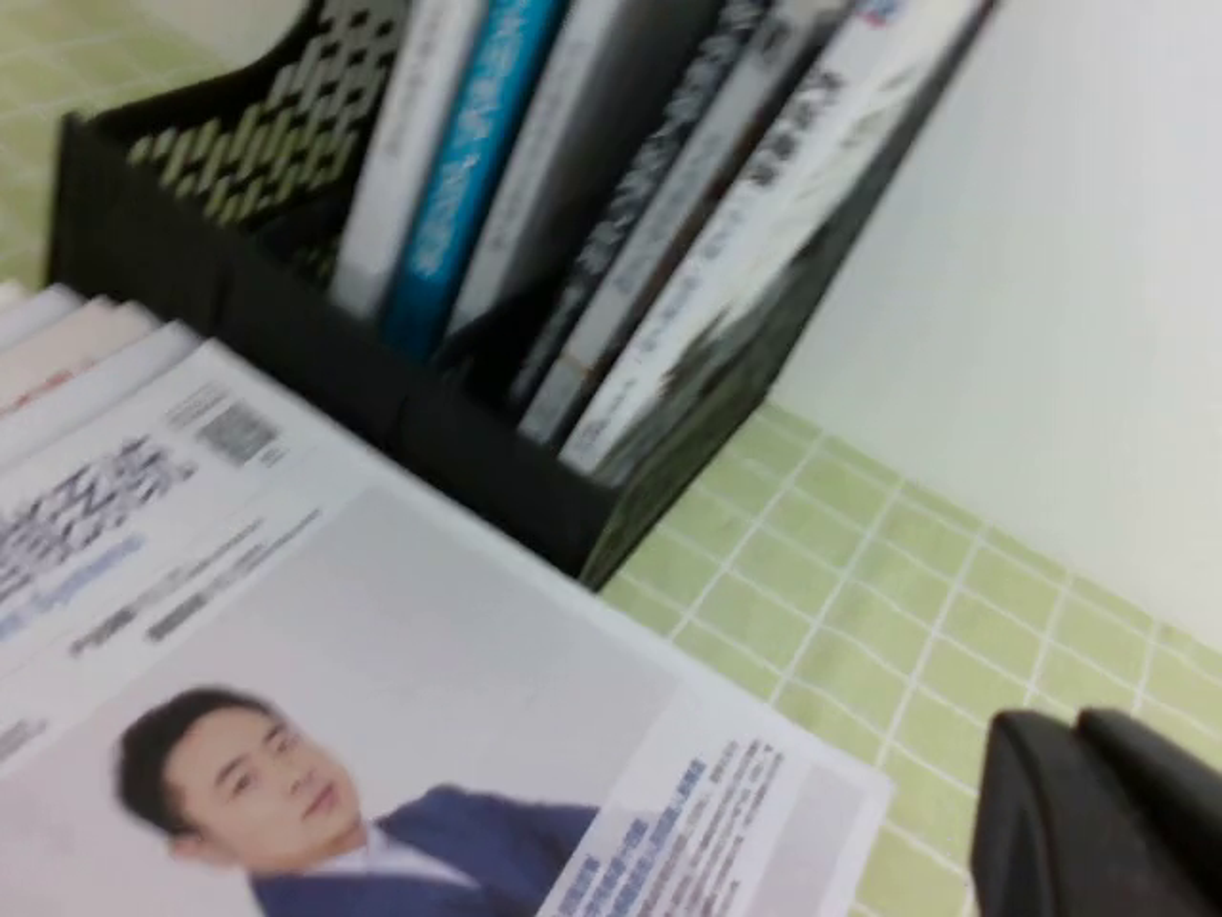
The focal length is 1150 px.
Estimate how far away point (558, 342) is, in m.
0.39
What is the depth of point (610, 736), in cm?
34.7
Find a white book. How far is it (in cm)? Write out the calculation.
Pixel: (396, 167)
Endpoints: (371, 141), (431, 162)
Apparent span = √((431 − 371)² + (162 − 141)²) = 64 px
Physical span ≈ 2.2 cm
Depth = focal length × physical span / apparent span = 1150 × 2.2 / 64 = 39.5 cm
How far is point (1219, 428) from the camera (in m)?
0.52
